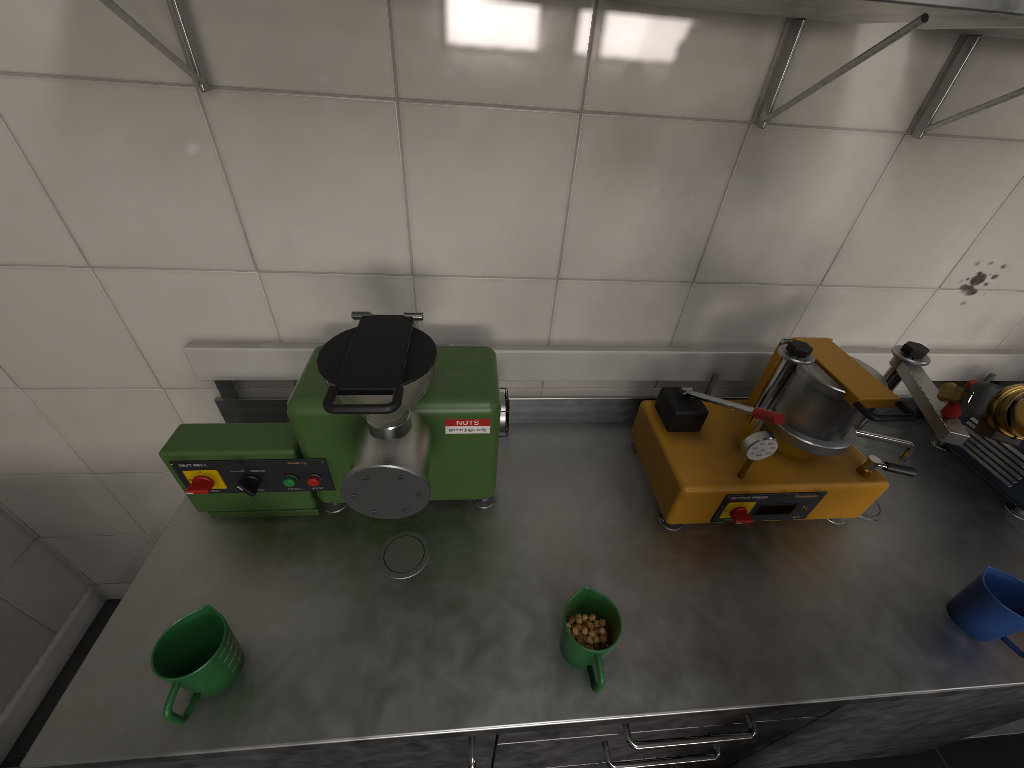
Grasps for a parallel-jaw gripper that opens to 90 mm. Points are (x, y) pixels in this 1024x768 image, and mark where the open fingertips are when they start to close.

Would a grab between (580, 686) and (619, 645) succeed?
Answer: Yes

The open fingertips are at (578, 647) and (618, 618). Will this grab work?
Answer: No

